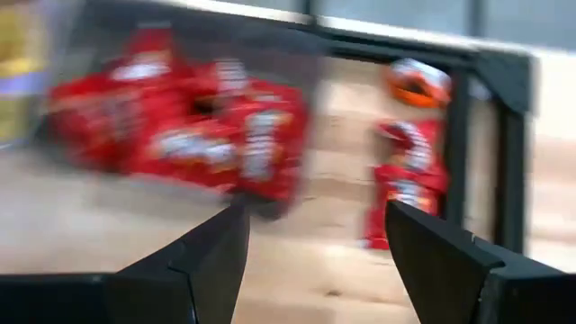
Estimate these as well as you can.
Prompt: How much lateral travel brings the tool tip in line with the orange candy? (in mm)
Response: Right: 108 mm.

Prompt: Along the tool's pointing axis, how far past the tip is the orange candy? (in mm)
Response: 189 mm.

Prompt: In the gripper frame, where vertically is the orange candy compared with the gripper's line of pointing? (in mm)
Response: Up: 29 mm.

